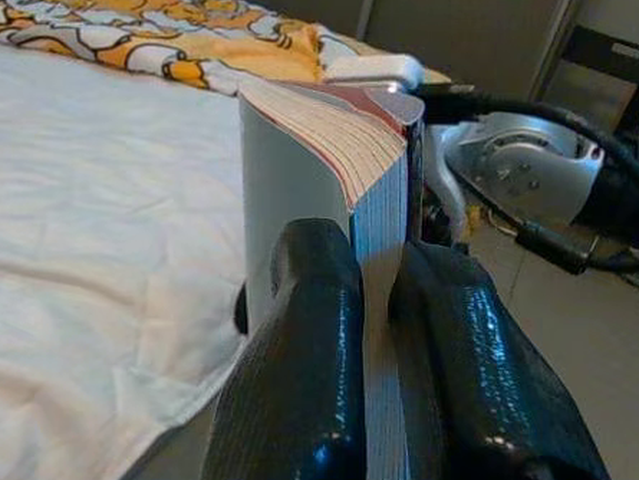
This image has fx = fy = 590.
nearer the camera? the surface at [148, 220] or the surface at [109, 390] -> surface at [109, 390]
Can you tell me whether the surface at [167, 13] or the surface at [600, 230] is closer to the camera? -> surface at [600, 230]
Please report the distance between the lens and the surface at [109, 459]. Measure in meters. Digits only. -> 0.413
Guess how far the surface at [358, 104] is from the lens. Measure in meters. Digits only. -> 0.147
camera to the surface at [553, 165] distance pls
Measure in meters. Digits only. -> 0.302
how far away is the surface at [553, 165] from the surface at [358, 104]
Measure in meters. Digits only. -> 0.191
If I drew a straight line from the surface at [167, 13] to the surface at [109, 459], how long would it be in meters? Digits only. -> 1.041
